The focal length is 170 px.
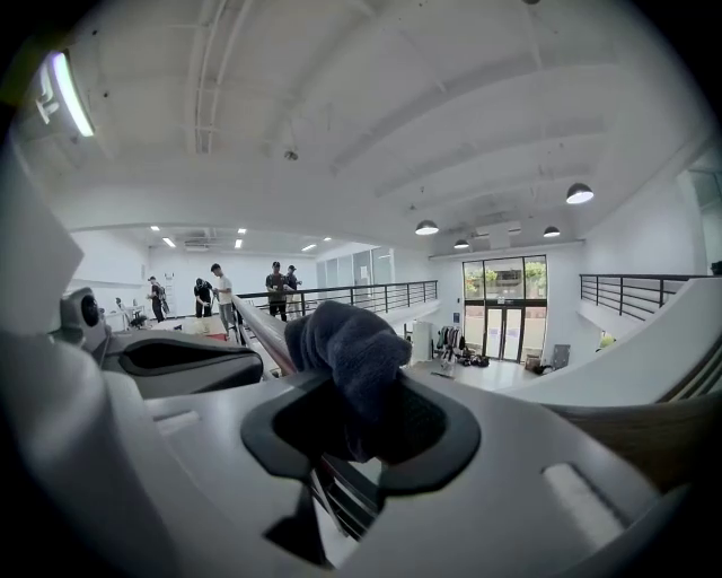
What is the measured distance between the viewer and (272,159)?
2.535 m

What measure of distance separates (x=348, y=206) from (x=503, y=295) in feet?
23.397

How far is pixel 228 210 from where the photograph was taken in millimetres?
2209

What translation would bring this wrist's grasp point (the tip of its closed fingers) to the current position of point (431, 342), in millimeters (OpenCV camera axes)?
(3461, 2913, 7802)

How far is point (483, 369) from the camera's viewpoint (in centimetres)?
573.0

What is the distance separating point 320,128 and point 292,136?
0.484 meters

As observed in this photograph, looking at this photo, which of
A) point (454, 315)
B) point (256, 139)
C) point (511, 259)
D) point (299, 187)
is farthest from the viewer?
point (454, 315)

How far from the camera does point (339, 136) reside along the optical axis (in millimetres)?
2426

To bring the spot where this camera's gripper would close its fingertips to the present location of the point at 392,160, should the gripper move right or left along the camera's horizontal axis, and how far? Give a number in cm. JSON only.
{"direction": "right", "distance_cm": 63.8}

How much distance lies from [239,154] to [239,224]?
126.2 cm

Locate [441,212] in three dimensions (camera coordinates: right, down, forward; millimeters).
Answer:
(2627, -2336, 5112)

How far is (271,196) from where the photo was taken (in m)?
2.691

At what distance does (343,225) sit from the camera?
390.0 cm

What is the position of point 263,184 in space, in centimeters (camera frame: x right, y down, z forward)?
(-176.2, -175.9, 253.5)

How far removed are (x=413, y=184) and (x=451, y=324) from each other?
640.0 centimetres

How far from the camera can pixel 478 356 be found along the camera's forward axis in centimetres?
649.5

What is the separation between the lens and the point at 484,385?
4.701 metres

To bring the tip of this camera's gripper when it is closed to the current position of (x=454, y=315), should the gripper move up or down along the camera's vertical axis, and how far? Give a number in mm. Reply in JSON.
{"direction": "down", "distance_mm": 1461}

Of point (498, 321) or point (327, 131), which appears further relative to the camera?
point (498, 321)

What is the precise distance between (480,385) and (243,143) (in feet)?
29.580

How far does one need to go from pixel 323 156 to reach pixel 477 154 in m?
3.134

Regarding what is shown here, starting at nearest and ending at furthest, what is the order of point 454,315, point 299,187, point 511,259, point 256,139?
point 256,139
point 299,187
point 511,259
point 454,315

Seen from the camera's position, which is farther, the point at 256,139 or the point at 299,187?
the point at 299,187

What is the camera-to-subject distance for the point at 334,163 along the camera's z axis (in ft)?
10.210

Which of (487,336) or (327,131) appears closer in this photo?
(327,131)

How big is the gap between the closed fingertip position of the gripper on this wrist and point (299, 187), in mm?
3730

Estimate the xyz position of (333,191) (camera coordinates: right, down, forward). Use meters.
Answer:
(-0.659, -2.091, 3.570)
